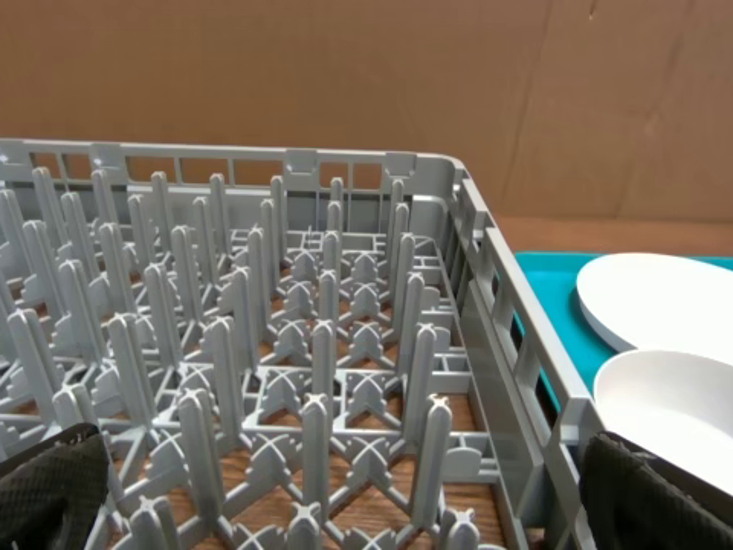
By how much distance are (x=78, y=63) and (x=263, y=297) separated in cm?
39.8

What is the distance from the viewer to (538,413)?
0.786ft

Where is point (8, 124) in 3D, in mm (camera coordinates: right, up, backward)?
(-431, 181, -575)

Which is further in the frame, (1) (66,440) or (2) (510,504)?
(2) (510,504)

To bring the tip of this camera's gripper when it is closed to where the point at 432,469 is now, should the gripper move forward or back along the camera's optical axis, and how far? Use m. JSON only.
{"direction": "forward", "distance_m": 0.136}

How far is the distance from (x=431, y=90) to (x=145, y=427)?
440mm

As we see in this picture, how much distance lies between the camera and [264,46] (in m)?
0.52

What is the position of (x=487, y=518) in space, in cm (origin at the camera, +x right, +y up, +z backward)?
(6.5, -13.1, -26.7)

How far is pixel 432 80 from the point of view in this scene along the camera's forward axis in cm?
53.9

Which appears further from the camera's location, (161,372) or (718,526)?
(161,372)

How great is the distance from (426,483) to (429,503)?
0.042 feet

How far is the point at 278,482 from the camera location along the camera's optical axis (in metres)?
0.26

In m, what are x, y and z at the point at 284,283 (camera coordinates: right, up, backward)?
(-0.069, -0.007, -0.414)

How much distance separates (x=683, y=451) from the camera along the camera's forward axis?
0.979 ft

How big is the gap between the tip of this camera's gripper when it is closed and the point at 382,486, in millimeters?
188

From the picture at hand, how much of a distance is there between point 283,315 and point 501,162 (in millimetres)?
349

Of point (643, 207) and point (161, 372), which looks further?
point (643, 207)

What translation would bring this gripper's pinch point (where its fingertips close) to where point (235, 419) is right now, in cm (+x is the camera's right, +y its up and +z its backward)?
(-6.9, -4.7, -18.0)

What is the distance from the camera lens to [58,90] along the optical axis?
0.55 m

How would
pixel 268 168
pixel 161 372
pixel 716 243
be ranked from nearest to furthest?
pixel 161 372
pixel 268 168
pixel 716 243

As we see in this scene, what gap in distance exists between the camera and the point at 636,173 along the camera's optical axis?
0.59 meters

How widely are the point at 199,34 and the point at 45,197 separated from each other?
232 millimetres

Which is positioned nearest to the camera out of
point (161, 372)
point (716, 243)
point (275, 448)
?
point (275, 448)

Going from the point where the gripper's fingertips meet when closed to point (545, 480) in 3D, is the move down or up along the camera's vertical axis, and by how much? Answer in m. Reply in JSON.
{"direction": "down", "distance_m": 0.062}

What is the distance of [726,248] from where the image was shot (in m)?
0.56

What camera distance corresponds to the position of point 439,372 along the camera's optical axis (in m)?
0.34

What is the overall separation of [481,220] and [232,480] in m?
0.23
